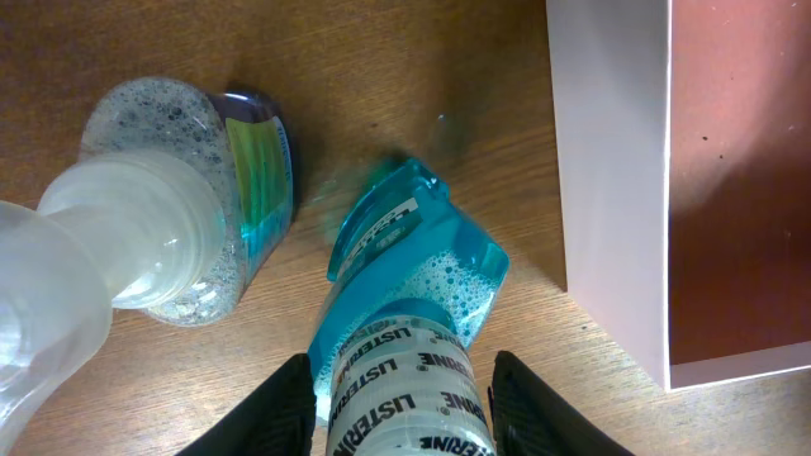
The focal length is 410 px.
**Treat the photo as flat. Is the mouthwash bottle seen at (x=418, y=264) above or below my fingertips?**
above

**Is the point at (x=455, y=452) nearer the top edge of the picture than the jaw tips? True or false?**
false

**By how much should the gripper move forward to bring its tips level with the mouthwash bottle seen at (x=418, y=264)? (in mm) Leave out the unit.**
25

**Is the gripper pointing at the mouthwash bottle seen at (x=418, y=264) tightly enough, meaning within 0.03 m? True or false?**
true

